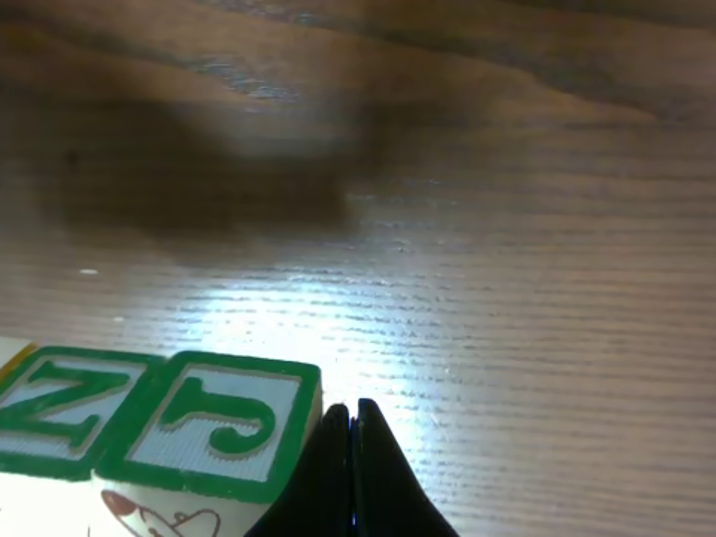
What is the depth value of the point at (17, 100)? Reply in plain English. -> Relative to the camera, the point at (17, 100) sits at a depth of 0.135 metres.
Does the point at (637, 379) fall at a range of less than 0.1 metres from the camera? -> No
